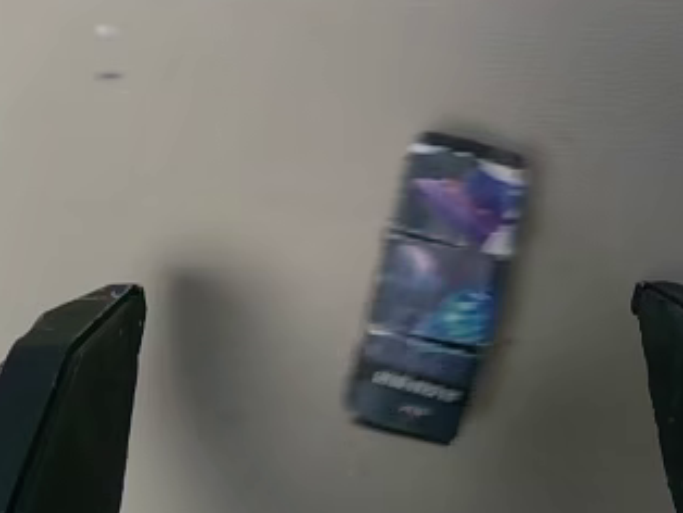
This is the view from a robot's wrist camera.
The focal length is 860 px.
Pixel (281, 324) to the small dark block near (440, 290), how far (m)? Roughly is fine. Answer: 0.03m.
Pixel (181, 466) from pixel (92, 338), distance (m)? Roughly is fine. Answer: 0.04m.
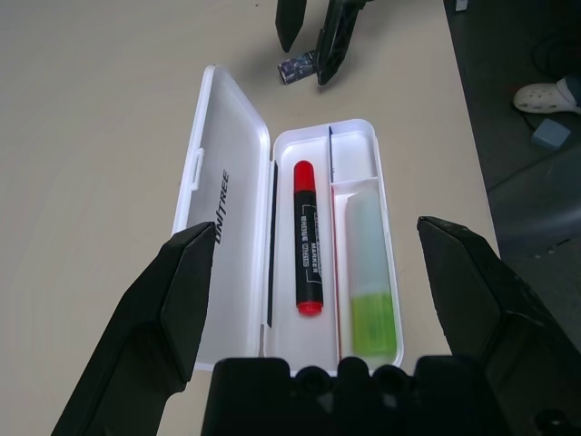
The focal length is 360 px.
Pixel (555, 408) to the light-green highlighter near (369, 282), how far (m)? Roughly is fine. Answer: 0.17m.
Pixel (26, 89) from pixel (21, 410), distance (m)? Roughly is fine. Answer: 0.42m.
